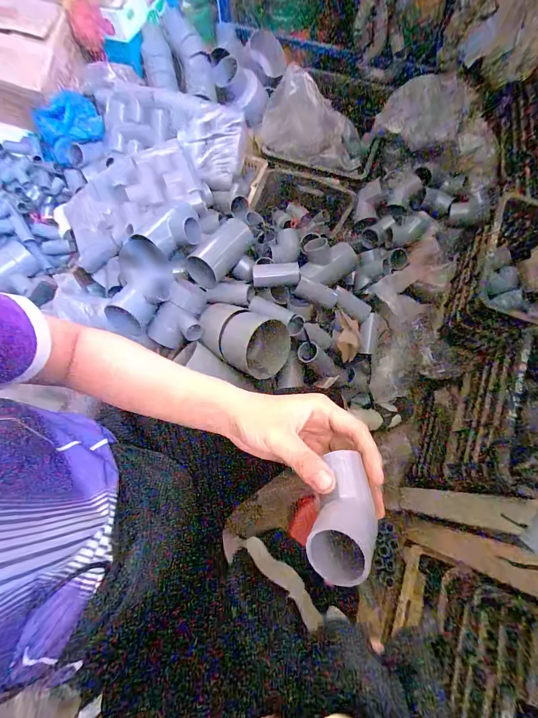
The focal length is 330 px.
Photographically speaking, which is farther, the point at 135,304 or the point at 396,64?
the point at 396,64

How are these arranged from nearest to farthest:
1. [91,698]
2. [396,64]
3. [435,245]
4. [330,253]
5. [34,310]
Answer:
[34,310]
[91,698]
[330,253]
[435,245]
[396,64]

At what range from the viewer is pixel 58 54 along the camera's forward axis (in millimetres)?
1074

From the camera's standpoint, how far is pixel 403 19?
111.9 centimetres

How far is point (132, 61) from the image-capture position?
1.192 meters

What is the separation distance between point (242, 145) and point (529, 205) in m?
0.857

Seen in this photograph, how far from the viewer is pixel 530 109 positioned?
38.64 inches

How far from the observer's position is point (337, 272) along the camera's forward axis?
95.4 centimetres

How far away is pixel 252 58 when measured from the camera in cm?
125.4

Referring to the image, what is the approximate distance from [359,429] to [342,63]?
137.8 cm

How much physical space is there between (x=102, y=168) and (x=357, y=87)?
0.920 metres

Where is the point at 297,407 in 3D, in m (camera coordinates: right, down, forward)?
(0.024, 0.041, 0.280)

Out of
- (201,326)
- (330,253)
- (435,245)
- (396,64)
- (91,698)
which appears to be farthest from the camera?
(396,64)

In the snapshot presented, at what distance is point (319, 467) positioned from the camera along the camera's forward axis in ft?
0.790

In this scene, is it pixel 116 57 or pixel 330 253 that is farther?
pixel 116 57

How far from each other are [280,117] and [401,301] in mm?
747

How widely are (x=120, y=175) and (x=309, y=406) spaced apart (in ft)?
3.537

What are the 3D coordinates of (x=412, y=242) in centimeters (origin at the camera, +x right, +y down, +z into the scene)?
(47.1, -38.1, 108.3)

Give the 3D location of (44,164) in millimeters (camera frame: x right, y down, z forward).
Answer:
(-790, -686, 1164)

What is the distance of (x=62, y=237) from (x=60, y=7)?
0.732m

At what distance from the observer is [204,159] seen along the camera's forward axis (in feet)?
3.560

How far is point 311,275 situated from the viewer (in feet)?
3.087
